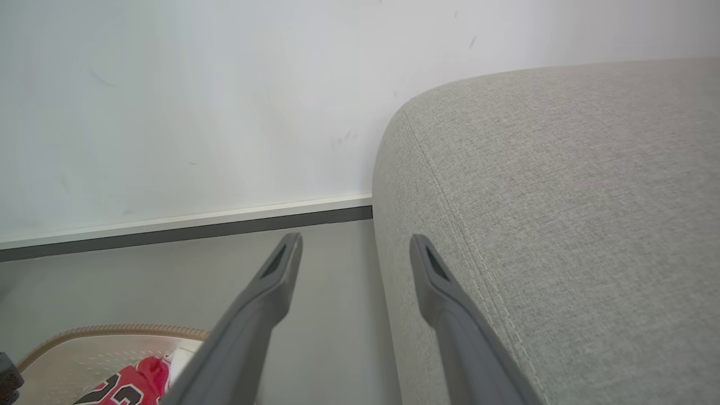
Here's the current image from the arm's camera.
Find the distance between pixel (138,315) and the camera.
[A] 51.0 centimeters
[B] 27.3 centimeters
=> A
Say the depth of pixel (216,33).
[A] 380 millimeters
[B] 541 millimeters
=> A
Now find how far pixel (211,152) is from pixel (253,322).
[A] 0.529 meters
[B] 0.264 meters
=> A
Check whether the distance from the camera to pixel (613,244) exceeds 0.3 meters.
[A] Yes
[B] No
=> B
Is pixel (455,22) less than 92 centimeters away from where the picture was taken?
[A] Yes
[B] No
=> A
